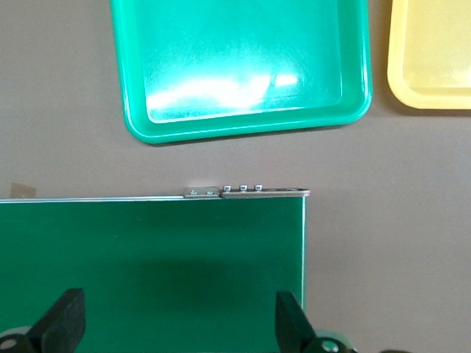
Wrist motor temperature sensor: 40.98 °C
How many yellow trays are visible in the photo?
One
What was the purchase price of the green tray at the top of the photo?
The price of the green tray cannot be determined from the photo.
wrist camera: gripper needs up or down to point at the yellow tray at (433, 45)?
up
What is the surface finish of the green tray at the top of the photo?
Smooth and glossy
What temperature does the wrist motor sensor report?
The wrist motor sensor reports a temperature of 40.98 °C.
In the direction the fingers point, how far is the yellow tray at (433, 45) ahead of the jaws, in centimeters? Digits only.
19.3
